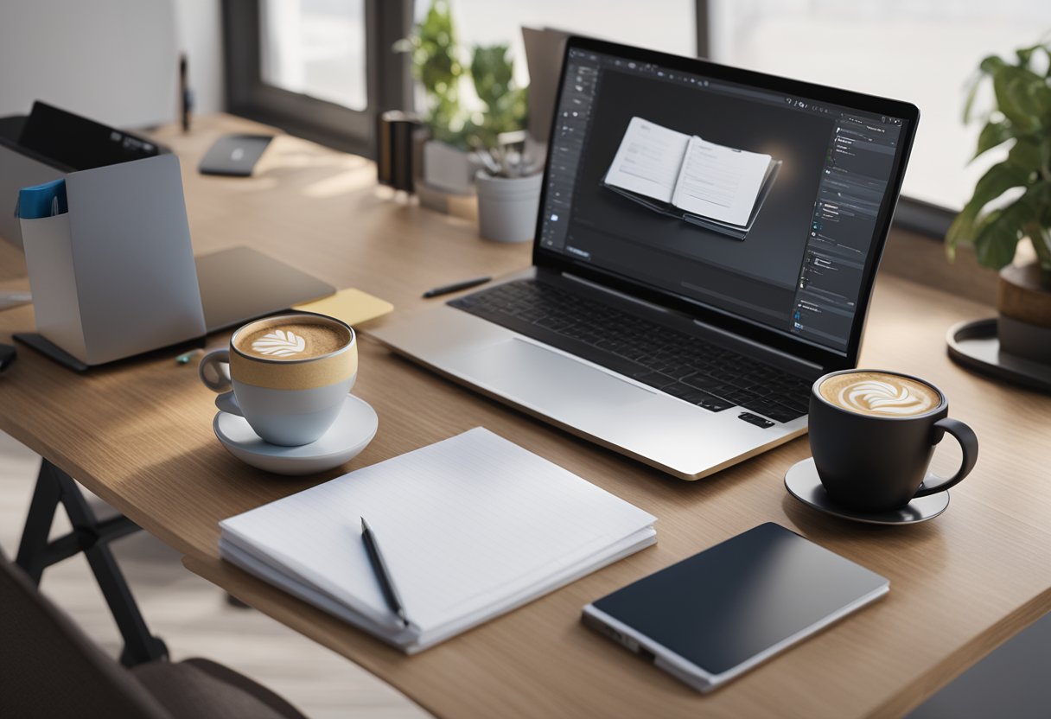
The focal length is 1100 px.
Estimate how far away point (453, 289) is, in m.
1.429
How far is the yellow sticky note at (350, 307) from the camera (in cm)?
135.2
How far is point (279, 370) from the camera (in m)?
0.982
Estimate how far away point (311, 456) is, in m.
0.999
